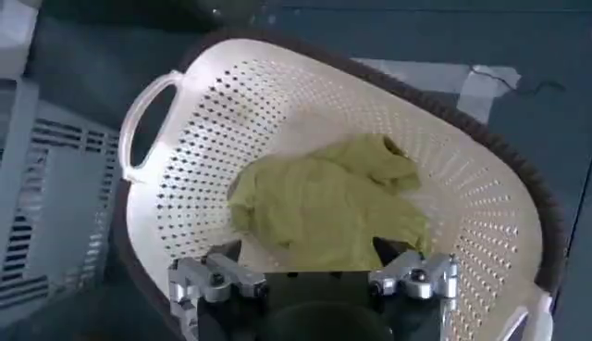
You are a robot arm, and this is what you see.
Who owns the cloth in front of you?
I can't tell from the photo who owns the cloth.
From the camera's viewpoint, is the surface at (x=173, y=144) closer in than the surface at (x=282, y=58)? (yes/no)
No
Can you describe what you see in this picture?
My open gripper is above a white perforated laundry basket with a crumpled yellow-green cloth inside, and part of another slotted basket is visible on the left.
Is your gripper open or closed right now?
It's open.
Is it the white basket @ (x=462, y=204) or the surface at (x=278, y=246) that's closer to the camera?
The white basket @ (x=462, y=204)
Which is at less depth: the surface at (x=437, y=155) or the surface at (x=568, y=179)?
The surface at (x=437, y=155)
